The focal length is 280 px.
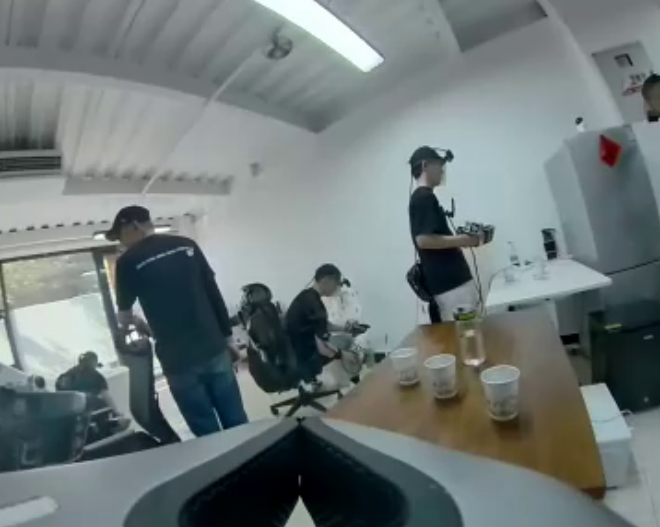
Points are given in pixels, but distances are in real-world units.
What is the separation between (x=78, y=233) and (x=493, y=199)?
5442mm

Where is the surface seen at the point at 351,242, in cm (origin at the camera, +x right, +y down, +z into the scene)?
(22.9, -22.9, 298.6)

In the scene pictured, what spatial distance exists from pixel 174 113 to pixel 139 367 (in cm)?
223.7

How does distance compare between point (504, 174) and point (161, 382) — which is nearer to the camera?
point (504, 174)

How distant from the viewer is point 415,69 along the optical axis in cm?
237.2

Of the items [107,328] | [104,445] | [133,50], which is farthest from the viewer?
[107,328]

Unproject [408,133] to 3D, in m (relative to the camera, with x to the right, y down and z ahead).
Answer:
(0.752, -1.230, 2.508)

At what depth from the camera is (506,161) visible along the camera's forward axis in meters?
2.05

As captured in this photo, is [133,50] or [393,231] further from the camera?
[393,231]

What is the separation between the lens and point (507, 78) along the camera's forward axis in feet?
6.36

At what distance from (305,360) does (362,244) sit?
138.8 centimetres

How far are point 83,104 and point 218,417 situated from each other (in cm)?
251.5

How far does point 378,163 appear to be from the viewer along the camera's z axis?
8.902 ft

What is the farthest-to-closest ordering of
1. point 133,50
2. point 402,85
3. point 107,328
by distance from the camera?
1. point 107,328
2. point 402,85
3. point 133,50

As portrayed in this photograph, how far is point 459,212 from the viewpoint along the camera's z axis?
2.33 meters

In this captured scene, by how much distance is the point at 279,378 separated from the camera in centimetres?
188.8

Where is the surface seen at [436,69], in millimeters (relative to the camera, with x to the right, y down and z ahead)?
(1012, -1808, 2273)

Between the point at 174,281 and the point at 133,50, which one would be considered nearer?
the point at 174,281

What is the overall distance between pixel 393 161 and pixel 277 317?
182.9cm

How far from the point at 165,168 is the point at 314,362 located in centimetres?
292.4

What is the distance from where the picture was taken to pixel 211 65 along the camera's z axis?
5.978 ft

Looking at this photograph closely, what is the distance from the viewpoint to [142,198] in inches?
129.60

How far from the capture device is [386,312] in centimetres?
282.1
